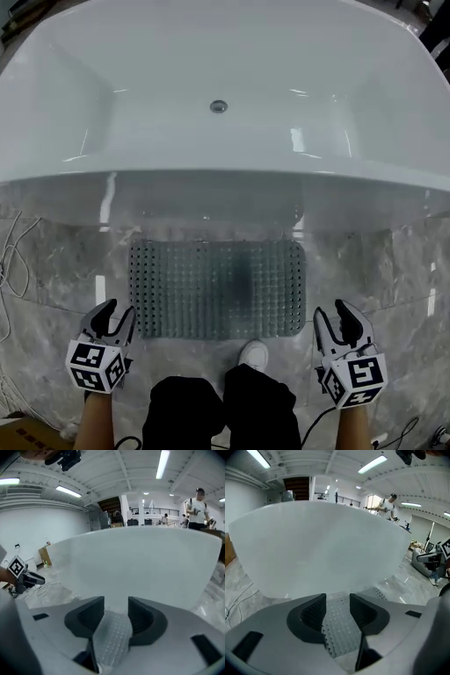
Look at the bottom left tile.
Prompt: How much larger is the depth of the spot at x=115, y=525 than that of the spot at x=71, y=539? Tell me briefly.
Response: Roughly 2.32 m.

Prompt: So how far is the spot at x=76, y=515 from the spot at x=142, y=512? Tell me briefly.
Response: Estimated: 3.40 m.

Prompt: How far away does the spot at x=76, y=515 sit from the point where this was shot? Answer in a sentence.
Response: I'd say 3.02 m.

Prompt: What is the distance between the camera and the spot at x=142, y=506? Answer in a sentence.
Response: It's about 2.06 m away.

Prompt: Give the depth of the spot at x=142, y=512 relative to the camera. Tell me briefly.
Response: About 2.16 m.

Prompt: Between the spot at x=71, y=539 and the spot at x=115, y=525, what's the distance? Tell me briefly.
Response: Just about 2.79 m.

